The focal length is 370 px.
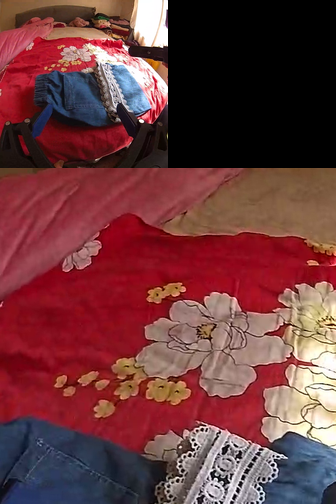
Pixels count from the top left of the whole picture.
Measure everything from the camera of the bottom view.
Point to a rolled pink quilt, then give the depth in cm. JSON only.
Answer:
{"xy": [13, 254], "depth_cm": 59.9}

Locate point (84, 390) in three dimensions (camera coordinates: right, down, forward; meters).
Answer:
(-0.089, 0.056, 0.375)

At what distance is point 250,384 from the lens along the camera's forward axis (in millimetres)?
336

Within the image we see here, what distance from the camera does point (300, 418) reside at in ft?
0.984

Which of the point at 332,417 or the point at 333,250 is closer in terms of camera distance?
the point at 332,417

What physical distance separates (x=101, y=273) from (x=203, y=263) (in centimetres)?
18.0

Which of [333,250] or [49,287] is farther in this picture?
[49,287]

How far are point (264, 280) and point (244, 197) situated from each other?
59.1cm

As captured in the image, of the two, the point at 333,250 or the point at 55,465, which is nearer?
the point at 55,465

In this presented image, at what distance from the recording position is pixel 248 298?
452mm

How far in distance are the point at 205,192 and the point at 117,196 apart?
33.5 centimetres

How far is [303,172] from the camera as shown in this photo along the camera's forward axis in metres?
1.221

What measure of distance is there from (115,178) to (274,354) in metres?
0.609

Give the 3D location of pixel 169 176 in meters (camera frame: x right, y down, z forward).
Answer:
(0.001, -0.421, 0.899)

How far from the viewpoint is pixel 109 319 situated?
45.6cm

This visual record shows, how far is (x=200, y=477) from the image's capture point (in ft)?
0.751

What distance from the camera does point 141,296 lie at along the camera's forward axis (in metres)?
0.468

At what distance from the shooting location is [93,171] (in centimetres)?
78.1
